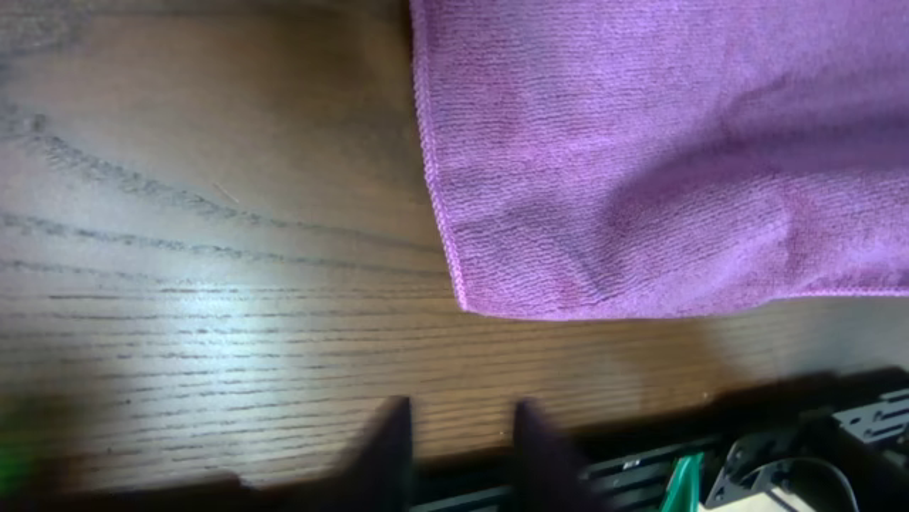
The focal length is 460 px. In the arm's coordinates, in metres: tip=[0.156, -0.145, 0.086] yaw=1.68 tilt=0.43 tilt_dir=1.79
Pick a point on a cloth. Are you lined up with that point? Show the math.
Cloth: pixel (663, 137)
Spot straight below the gripper: (346, 248)
Gap right in the image ≈ 0.145 m
Gap up in the image ≈ 0.036 m
Image right, in the arm's axes = (cos(yaw), sin(yaw)) = (cos(1.68), sin(1.68)) = (-0.109, 0.994)
Image up, in the arm's axes = (-sin(yaw), cos(yaw)) = (-0.994, -0.109)
Move = gap right × image right + gap up × image up = 0.145 × (-0.109, 0.994) + 0.036 × (-0.994, -0.109) = (-0.052, 0.140) m
New position = tip + move = (0.156, -0.145) + (-0.052, 0.140) = (0.104, -0.005) m
Distance to move = √((-0.052)² + 0.140²) = 0.149 m
Lined up (within 0.02 m)? 0.149 ≥ 0.02, so no
